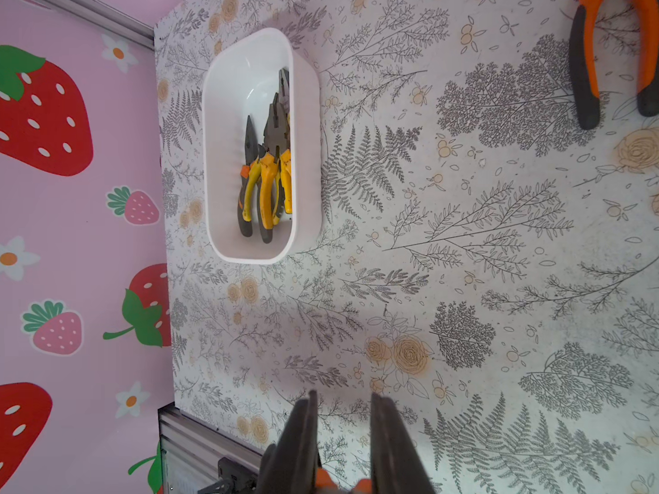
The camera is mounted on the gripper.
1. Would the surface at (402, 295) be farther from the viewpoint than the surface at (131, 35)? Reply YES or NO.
NO
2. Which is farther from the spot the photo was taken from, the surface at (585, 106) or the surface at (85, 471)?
The surface at (85, 471)
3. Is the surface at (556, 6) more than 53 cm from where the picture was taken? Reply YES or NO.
NO
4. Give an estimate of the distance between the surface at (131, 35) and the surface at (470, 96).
67.5 cm
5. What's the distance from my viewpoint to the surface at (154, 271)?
66.8 cm
